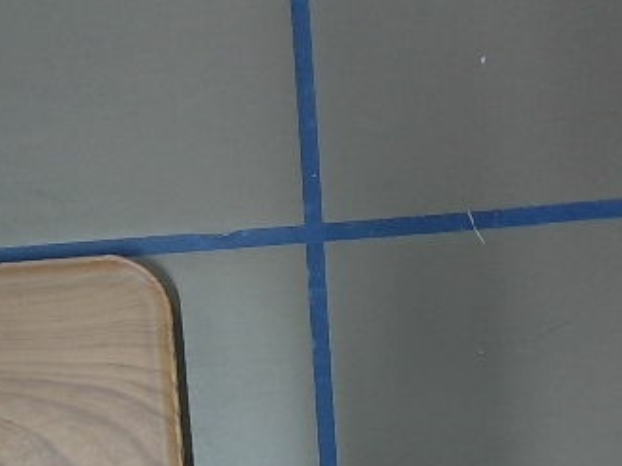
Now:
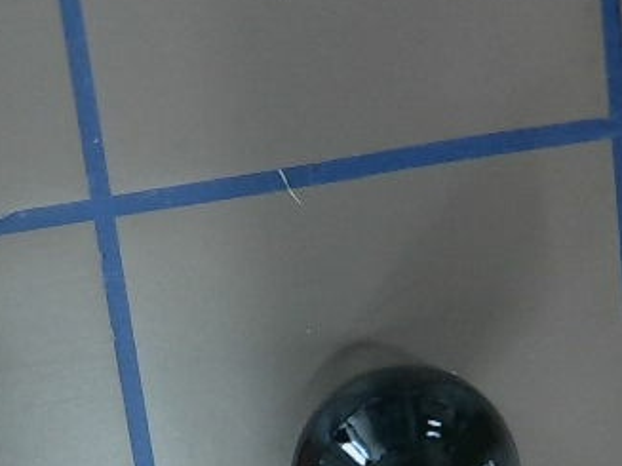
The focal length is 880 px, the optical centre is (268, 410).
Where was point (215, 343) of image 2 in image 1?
[399, 355]
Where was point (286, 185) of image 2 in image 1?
[473, 226]
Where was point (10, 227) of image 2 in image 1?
[234, 243]
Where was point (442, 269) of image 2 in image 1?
[598, 306]
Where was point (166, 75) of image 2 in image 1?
[382, 125]
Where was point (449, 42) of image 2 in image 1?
out of view
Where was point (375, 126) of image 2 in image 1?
[554, 182]
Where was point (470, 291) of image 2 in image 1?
[620, 327]
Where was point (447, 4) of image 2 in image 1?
out of view
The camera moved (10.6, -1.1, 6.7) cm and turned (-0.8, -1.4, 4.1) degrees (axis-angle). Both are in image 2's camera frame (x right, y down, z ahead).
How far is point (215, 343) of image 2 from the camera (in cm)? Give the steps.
Same point in image 1: (399, 355)
Lens distortion: small
Corrected for the turn = (399, 355) rotated by (0.8, 1.4, -4.1) degrees = (416, 332)
Parallax in x = 416 - 215 = 201 px
Pixels from centre = 416 - 268 = 148 px
Depth = (focal length · move right - pixels from centre · move ahead) / parallax = (880 · 10.6 - 148 · 6.7) / 201 = (9328 - 991.6) / 201 = 8336.4 / 201 = 41.5 cm
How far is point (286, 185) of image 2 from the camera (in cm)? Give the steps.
Same point in image 1: (473, 226)
Lens distortion: small
Corrected for the turn = (473, 226) rotated by (0.8, 1.4, -4.1) degrees = (482, 197)
Parallax in x = 482 - 286 = 196 px
Pixels from centre = 482 - 268 = 214 px
Depth = (focal length · move right - pixels from centre · move ahead) / parallax = (880 · 10.6 - 214 · 6.7) / 196 = (9328 - 1433.8) / 196 = 7894.2 / 196 = 40.3 cm
